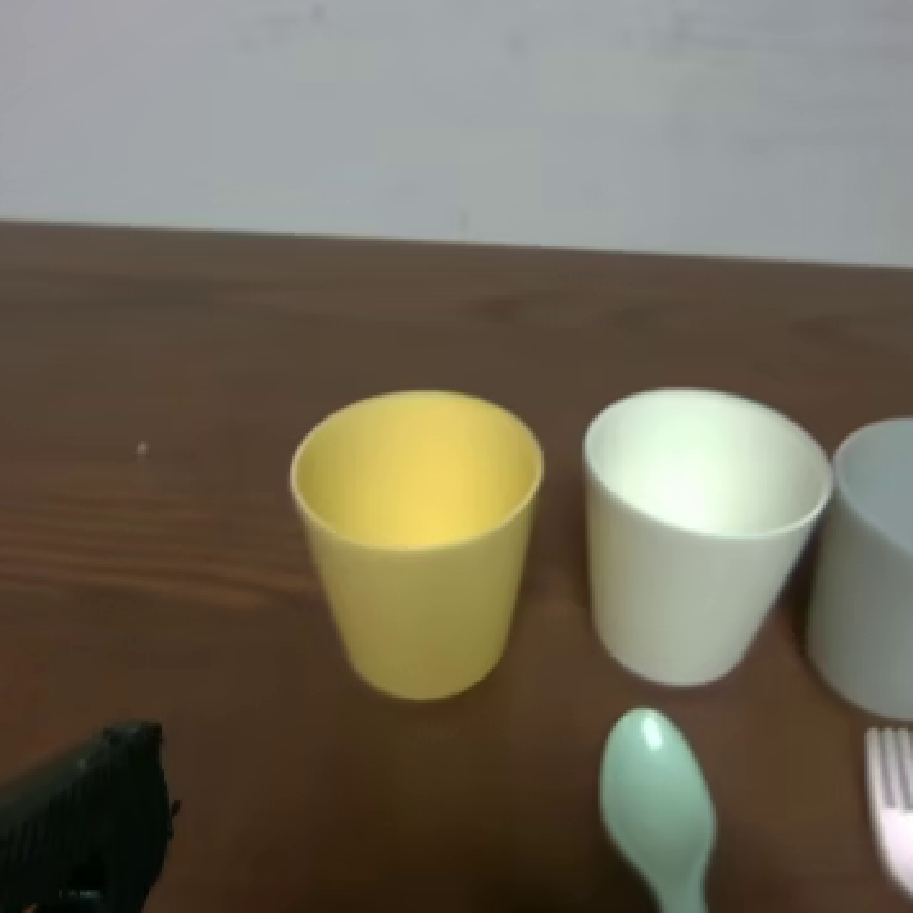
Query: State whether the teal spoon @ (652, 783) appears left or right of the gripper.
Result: right
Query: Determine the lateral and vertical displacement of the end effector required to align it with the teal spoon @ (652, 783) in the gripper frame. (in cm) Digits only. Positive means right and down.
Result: [3.3, 12.7]
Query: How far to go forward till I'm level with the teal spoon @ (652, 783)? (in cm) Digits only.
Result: 11.4
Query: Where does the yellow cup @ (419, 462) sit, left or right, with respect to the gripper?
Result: left
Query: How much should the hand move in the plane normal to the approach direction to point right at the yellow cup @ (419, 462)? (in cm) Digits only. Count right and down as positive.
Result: [-4.5, 5.7]
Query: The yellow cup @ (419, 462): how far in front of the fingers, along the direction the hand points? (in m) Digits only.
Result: 0.193
